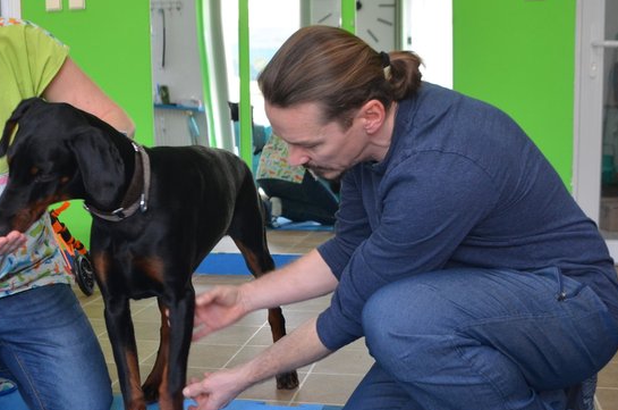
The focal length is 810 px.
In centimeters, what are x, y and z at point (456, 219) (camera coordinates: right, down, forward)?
(27, 3, 152)

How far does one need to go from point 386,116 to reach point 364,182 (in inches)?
9.6

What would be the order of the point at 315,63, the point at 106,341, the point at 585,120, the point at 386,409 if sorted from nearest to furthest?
the point at 315,63 → the point at 386,409 → the point at 106,341 → the point at 585,120

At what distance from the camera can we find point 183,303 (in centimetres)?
194

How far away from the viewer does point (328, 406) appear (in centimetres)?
235

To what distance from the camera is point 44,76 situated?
2.17 meters

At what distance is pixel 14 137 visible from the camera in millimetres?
1758

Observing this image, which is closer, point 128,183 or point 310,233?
point 128,183

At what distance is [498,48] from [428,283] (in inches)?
118

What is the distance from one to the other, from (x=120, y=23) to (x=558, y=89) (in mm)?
2441

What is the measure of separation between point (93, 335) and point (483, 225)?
1.20 m

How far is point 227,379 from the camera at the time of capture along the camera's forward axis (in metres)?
1.64

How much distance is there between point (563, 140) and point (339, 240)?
2778 millimetres

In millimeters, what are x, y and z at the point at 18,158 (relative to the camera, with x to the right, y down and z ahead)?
(-611, -98, 1692)

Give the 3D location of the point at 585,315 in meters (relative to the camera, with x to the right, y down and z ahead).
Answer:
(0.54, 0.22, 1.61)

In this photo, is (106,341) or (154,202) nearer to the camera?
(154,202)

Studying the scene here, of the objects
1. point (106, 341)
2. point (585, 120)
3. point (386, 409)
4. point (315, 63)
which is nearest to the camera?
point (315, 63)

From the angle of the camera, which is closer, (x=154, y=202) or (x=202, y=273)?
(x=154, y=202)

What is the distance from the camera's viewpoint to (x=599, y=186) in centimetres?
445

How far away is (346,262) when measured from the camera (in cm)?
190

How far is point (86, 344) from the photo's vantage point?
2.21m

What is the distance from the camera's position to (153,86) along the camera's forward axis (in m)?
4.64

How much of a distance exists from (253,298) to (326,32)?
2.09 feet
